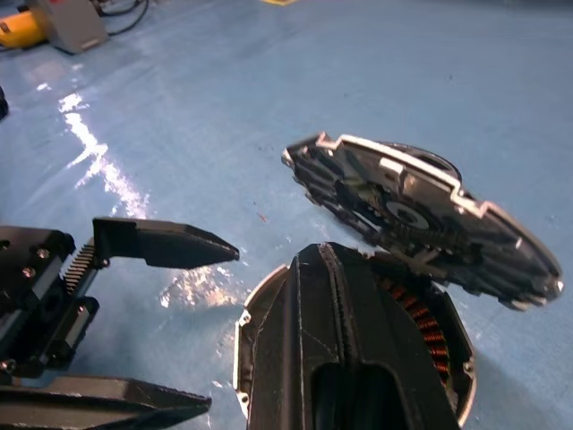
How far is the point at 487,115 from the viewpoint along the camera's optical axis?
283mm

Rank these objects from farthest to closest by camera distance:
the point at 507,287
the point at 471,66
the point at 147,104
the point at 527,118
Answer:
the point at 147,104, the point at 471,66, the point at 527,118, the point at 507,287

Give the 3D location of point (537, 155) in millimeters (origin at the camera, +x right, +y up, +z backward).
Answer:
(178, 41, -245)

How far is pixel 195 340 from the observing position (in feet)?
0.626

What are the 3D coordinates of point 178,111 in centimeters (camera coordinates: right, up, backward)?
(-11.3, 11.1, -38.3)

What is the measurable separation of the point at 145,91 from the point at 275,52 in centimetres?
17.0

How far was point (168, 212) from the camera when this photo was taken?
0.269m

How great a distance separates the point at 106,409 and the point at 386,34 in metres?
0.452

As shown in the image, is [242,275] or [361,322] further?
[242,275]

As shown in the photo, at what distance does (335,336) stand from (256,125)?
0.950ft

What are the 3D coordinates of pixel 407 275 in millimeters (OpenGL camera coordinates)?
(57, -28, -160)

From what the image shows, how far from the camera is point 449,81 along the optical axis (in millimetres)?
327

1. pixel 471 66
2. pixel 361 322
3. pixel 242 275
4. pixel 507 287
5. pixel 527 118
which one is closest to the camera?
pixel 361 322

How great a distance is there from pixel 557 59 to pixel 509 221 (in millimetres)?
350

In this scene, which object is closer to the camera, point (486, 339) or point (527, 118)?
point (486, 339)

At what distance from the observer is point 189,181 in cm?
29.2

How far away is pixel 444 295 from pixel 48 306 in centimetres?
16.6

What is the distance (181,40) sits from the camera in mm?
552

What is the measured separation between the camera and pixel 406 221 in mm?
125

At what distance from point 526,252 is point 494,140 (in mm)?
217

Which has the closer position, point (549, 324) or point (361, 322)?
point (361, 322)

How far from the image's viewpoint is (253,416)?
0.055m

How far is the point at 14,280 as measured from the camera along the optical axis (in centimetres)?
13.3
